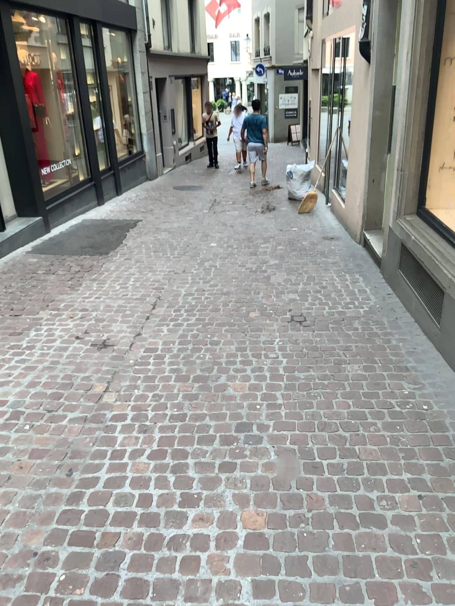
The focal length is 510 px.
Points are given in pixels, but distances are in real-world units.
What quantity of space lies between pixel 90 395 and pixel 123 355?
542 millimetres

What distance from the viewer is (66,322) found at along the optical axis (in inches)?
163

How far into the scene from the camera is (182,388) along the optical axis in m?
3.10

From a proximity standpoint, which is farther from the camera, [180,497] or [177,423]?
[177,423]

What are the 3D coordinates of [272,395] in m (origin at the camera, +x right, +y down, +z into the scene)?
(0.27, 0.58, 2.97)

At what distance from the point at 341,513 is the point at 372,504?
0.47 feet

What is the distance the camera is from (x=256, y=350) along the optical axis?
355cm

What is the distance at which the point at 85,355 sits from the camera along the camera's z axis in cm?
357

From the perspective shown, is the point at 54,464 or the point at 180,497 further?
the point at 54,464

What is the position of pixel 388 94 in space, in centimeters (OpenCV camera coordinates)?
(141, -175, 441)

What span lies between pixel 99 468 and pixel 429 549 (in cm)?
146

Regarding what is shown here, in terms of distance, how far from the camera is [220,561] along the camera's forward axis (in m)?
1.88

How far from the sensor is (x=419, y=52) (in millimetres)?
3904

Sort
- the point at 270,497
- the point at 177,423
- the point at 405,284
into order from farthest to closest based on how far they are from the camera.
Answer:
the point at 405,284, the point at 177,423, the point at 270,497

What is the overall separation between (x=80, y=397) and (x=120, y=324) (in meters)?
1.11

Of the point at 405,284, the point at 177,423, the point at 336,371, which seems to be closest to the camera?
the point at 177,423

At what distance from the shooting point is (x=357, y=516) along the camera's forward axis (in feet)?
6.71

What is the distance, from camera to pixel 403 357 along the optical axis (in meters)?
3.32

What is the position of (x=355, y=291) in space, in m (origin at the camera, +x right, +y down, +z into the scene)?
(1.16, -0.05, 4.57)

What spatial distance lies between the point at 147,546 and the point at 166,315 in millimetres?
2424

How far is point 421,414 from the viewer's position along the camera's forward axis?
2.67 metres

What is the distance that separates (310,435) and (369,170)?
3.19 m

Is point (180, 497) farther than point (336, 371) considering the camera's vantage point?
No
